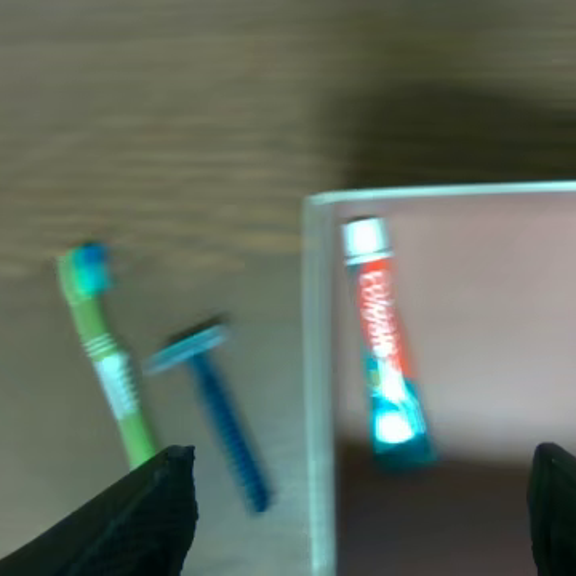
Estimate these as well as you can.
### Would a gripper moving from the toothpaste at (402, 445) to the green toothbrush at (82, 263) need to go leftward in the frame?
Yes.

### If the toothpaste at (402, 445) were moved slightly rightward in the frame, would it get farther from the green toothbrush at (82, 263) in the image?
Yes.

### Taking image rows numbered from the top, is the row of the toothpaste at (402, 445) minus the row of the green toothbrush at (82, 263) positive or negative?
Positive.

